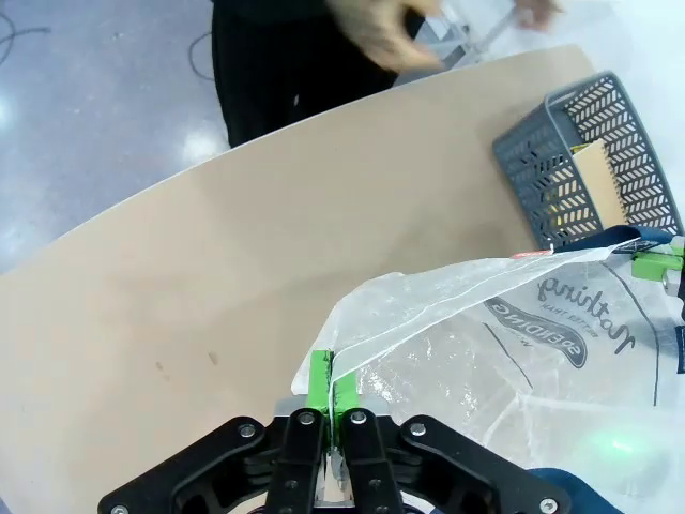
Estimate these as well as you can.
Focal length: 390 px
Which one's nearer, pixel (203, 141) or pixel (79, 492)? Pixel (79, 492)
